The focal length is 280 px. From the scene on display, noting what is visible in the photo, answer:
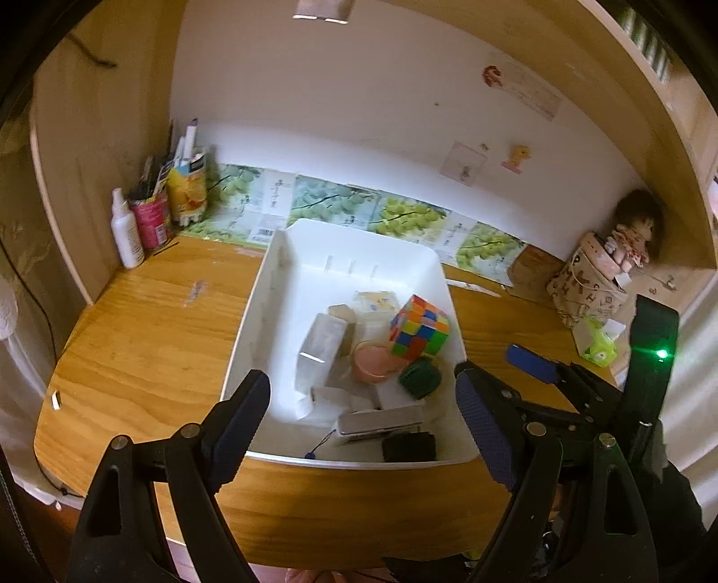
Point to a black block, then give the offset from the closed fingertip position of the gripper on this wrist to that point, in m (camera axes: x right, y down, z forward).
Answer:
[409,446], offset (0.054, 0.126, 0.138)

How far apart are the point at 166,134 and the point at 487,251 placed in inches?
28.22

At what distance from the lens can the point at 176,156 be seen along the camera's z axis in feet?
1.116

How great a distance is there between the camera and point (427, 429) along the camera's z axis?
0.312 metres

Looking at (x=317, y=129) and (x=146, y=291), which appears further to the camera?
(x=317, y=129)

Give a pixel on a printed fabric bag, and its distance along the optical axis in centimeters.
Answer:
(593, 287), 48.7 centimeters

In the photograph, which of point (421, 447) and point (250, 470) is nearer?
point (250, 470)

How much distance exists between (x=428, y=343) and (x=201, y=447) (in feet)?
0.930

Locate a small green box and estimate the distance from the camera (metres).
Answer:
(421, 379), 0.288 metres

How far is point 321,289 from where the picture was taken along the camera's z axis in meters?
0.421

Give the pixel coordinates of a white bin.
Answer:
[269, 278]

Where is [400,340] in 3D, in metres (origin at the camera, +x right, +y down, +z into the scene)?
(0.048, 0.047, 0.319)

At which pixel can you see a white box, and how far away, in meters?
[321, 354], 0.247 meters

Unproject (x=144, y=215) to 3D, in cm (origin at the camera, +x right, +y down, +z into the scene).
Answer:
(-33.7, -13.3, 31.9)

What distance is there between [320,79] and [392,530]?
61.8 cm

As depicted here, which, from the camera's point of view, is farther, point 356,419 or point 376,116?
point 376,116

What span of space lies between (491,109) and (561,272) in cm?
47.7

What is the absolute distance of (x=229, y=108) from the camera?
351 millimetres

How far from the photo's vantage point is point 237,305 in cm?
35.9

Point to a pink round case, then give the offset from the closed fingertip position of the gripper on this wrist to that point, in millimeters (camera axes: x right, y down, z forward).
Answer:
(373, 361), offset (15, 37, 184)

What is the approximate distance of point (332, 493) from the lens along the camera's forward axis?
0.780 feet

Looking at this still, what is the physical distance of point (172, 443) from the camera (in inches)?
2.37

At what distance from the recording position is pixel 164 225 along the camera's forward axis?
368mm
